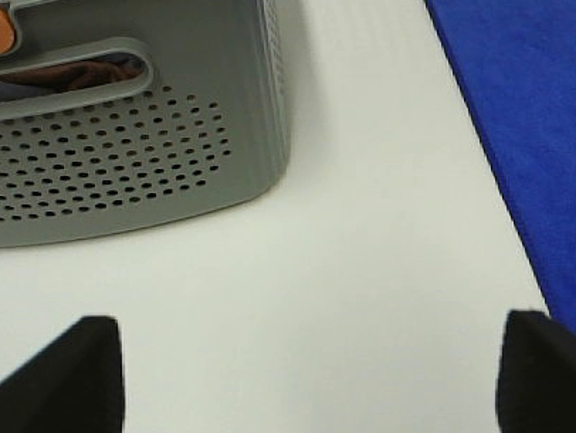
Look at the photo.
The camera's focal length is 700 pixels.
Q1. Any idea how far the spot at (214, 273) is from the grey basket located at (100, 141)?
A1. 10.8 cm.

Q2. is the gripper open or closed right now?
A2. Open, jaws wide apart

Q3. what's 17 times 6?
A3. 102

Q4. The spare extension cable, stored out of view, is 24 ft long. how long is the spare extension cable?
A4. The spare extension cable is 24 ft long.

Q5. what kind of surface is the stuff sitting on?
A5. A plain white tabletop

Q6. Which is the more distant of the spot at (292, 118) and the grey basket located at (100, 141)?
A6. The spot at (292, 118).

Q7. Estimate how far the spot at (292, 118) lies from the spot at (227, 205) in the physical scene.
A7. 9.2 cm.

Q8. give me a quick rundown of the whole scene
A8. A grey perforated plastic basket with some dark cloth and something orange in it sits at the upper left on a white surface. A strip of blue fabric-like material runs down the right side. Two dark gripper fingers show at the bottom corners, with empty surface between them.

